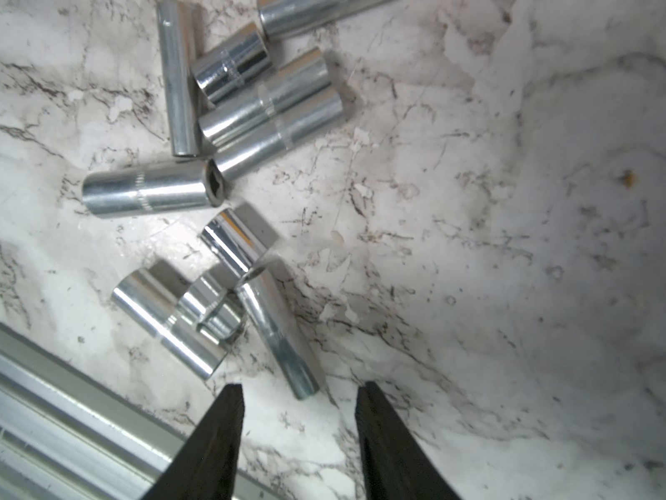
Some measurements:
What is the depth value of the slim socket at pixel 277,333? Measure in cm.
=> 10.5 centimeters
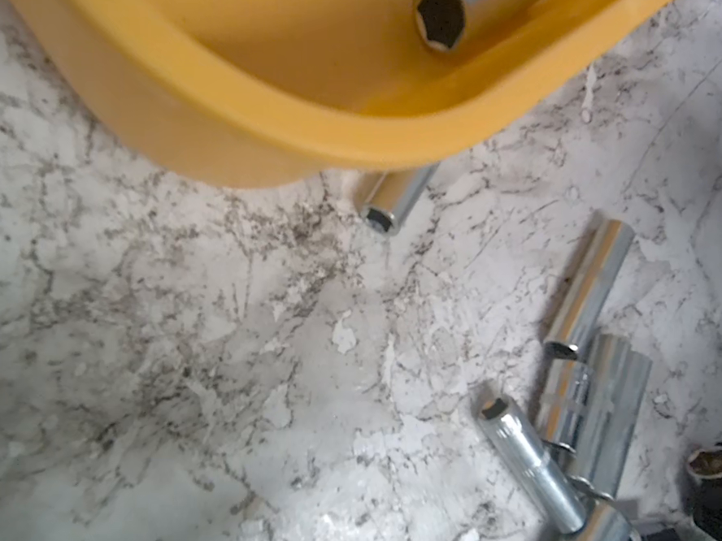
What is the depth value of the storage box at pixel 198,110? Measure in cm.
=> 6.3 centimeters
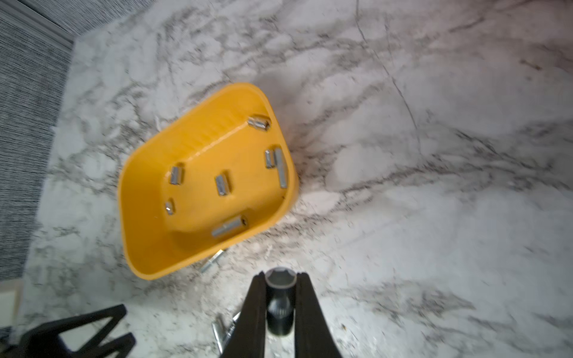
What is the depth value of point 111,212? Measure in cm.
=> 37.5 centimeters
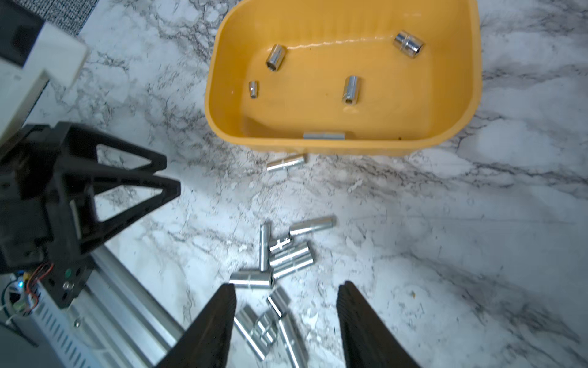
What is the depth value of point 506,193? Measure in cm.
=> 19.4 centimeters
